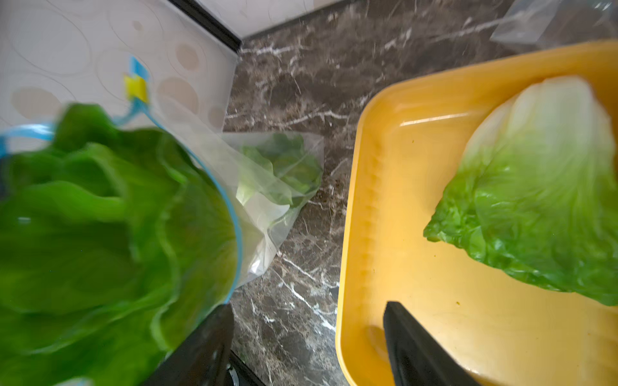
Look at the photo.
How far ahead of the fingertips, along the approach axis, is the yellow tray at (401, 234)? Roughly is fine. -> 19 cm.
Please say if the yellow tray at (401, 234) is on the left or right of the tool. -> Right.
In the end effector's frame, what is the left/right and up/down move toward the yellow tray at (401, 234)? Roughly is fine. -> 13 cm to the right, 10 cm down.
